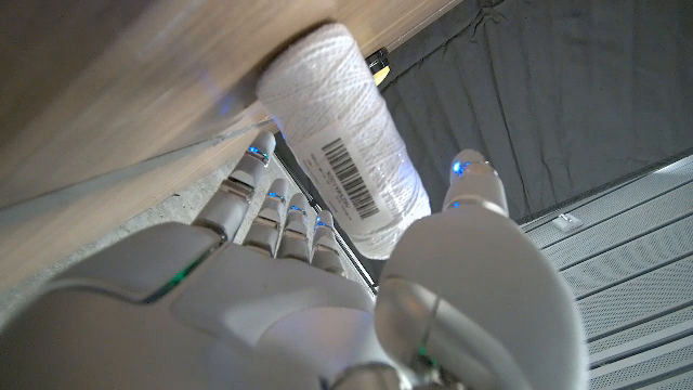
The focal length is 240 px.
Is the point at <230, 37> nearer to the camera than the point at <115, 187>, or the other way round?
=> The point at <230, 37>.
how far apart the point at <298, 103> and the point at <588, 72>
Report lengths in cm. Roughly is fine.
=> About 115 cm.
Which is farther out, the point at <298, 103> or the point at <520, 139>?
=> The point at <520, 139>.
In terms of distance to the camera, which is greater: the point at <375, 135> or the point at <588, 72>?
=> The point at <588, 72>.
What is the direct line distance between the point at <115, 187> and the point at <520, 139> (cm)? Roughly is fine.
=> About 112 cm.
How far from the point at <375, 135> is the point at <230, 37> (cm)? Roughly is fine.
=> About 6 cm.
